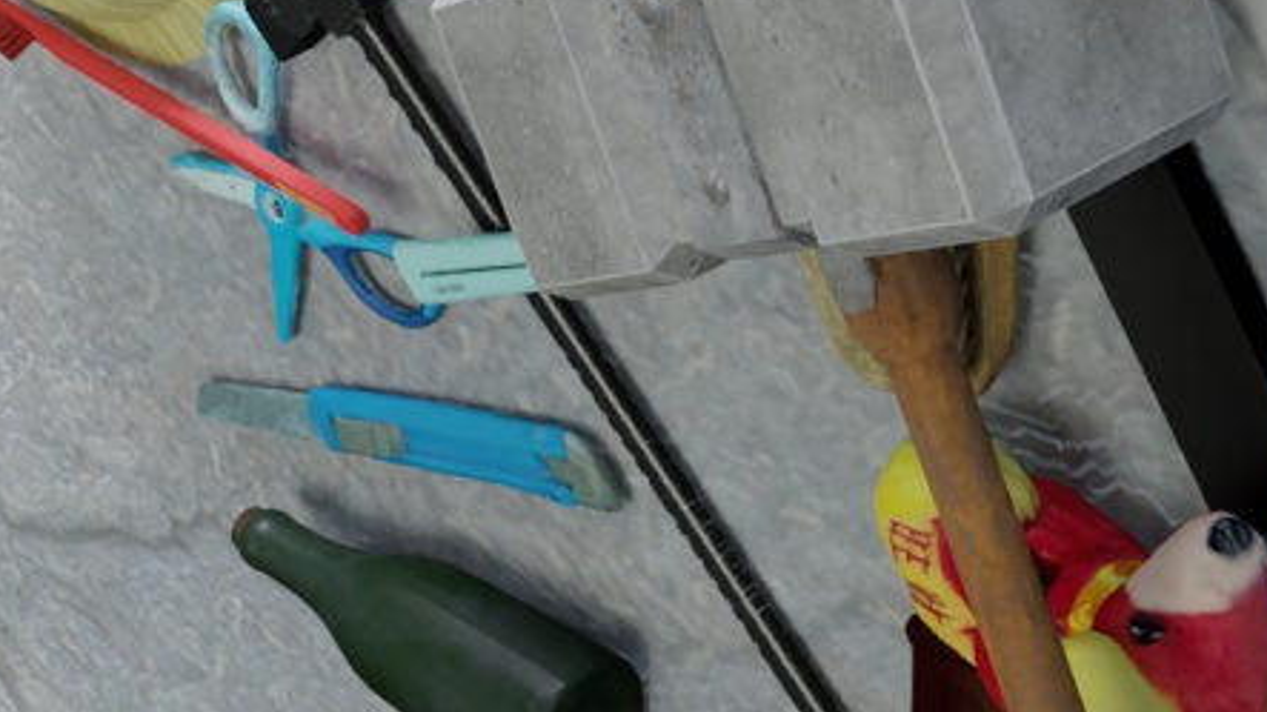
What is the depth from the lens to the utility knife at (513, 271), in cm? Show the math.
Edge pixels: (401, 281), (724, 261)
Real size across the view ≈ 9.5 cm
Size in pixels = √((724 - 401)² + (281 - 261)²) = 324 px
Focal length ≈ 2620 px
Depth = focal length × real size / size in pixels = 2620 × 9.5 / 324 = 76.8 cm
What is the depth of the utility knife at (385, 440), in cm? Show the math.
Edge pixels: (199, 388), (625, 488)
Real size across the view ≈ 15.1 cm
Size in pixels = √((625 - 199)² + (488 - 388)²) = 438 px
Depth = focal length × real size / size in pixels = 2620 × 15.1 / 438 = 90.3 cm
